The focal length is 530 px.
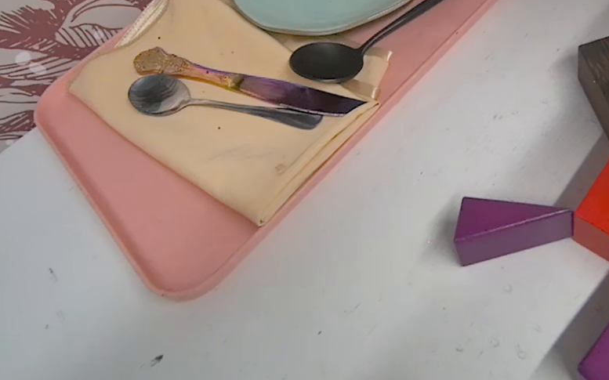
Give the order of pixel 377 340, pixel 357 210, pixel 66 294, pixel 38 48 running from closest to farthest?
pixel 377 340 → pixel 357 210 → pixel 66 294 → pixel 38 48

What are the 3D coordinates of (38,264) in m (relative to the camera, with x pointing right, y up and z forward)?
(-0.170, -0.043, 0.422)

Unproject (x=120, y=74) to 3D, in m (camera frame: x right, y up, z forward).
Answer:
(-0.144, 0.093, 0.481)

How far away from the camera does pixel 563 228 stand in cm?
26.3

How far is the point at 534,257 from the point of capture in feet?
0.904

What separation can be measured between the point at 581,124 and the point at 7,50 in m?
0.455

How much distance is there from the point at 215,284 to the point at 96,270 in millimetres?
92

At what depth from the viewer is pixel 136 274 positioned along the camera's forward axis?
1.196 ft

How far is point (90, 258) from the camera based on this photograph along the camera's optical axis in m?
0.406

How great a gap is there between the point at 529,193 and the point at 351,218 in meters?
0.110

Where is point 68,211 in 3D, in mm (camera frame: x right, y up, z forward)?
(-160, -10, 438)

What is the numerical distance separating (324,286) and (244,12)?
22.8 centimetres

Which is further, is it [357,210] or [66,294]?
[66,294]

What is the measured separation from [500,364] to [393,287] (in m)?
0.071

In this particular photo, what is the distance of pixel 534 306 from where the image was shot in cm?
26.4

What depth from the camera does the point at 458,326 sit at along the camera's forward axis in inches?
10.90

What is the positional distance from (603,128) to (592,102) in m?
0.019

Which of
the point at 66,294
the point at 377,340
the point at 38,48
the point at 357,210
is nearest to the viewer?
the point at 377,340

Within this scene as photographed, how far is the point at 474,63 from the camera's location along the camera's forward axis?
0.357 meters

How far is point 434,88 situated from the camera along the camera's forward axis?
0.360m

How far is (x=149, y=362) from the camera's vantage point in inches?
13.62
